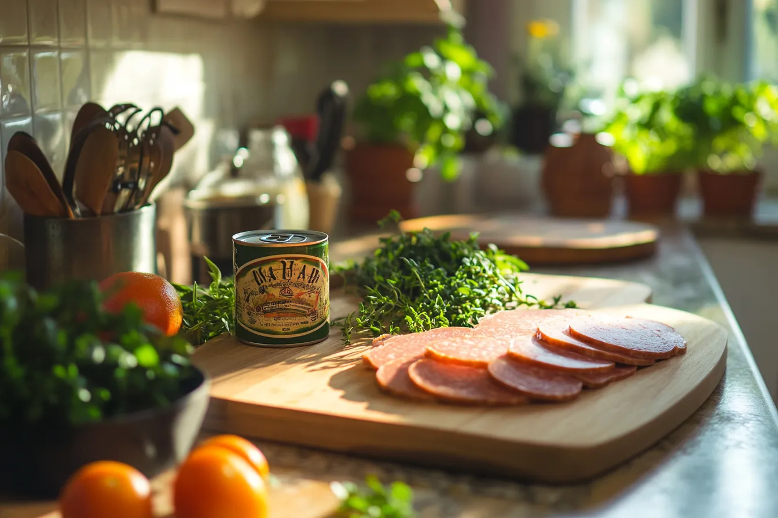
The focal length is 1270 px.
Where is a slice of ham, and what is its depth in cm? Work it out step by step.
Location: (629, 335)
Opposite edges: (570, 326), (685, 345)
Size in pixels = √((685 − 570)² + (345 − 326)²) = 117 px
True size ≈ 10.0 cm
Distance = focal length × true size ÷ size in pixels = 1270 × 10.0 ÷ 117 = 108.5 cm
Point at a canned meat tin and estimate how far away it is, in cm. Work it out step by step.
Location: (281, 287)
Opposite edges: (278, 230), (285, 346)
Size in pixels = √((285 − 278)² + (346 − 230)²) = 116 px
True size ≈ 9.9 cm
Distance = focal length × true size ÷ size in pixels = 1270 × 9.9 ÷ 116 = 108.4 cm
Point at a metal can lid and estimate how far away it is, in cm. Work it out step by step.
Location: (280, 237)
Opposite edges: (232, 239), (328, 237)
Size in pixels = √((328 − 232)² + (239 − 237)²) = 96 px
True size ≈ 8.2 cm
Distance = focal length × true size ÷ size in pixels = 1270 × 8.2 ÷ 96 = 108.5 cm
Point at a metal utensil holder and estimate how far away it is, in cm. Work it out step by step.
Location: (90, 246)
Opposite edges: (24, 254), (155, 237)
Size in pixels = √((155 − 24)² + (254 − 237)²) = 132 px
True size ≈ 11.8 cm
Distance = focal length × true size ÷ size in pixels = 1270 × 11.8 ÷ 132 = 113.5 cm
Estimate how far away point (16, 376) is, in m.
0.830
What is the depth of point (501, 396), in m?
0.972
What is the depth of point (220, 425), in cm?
99.2
